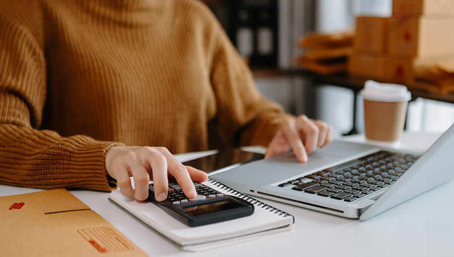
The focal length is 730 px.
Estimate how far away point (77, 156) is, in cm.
102.2
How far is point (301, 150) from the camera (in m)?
1.092
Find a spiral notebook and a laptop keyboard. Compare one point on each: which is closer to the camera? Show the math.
Spiral notebook: pixel (213, 231), depth ≈ 81.5 cm
Laptop keyboard: pixel (355, 177), depth ≈ 97.8 cm
Depths: 81.5 < 97.8
Closer: spiral notebook
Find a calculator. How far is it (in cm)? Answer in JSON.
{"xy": [202, 205], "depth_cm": 85.9}
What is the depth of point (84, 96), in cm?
134.5
